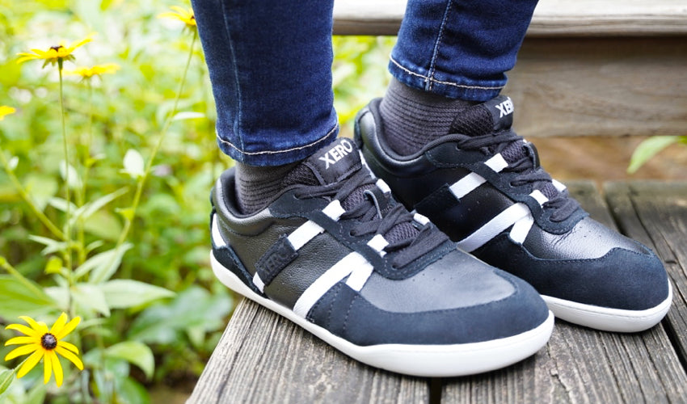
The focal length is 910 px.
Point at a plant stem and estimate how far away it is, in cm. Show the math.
Position in the image: (156, 149)
Edges: (119, 246), (196, 31)
Size in the image = √((196 - 119)² + (246 - 31)²) = 228 px
Actual size ≈ 19.1 cm
Depth = focal length · actual size / size in the image = 910 · 19.1 / 228 = 76.2 cm
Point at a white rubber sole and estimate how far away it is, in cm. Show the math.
Position in the image: (411, 353)
Edges: (212, 271), (533, 353)
Size in the image = √((533 - 212)² + (353 - 271)²) = 331 px
Actual size ≈ 22.4 cm
Depth = focal length · actual size / size in the image = 910 · 22.4 / 331 = 61.6 cm
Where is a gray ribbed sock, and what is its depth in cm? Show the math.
Position in the image: (415, 116)
Edges: (382, 121), (475, 103)
Size in the image = √((475 - 382)² + (121 - 103)²) = 95 px
Actual size ≈ 7.7 cm
Depth = focal length · actual size / size in the image = 910 · 7.7 / 95 = 73.8 cm
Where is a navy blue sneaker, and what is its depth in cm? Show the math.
Position in the image: (373, 274)
Edges: (213, 201), (538, 349)
Size in the image = √((538 - 213)² + (349 - 201)²) = 357 px
Actual size ≈ 25.5 cm
Depth = focal length · actual size / size in the image = 910 · 25.5 / 357 = 65.0 cm
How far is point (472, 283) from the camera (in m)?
0.635
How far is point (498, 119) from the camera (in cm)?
72.3
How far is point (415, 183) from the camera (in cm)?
73.5
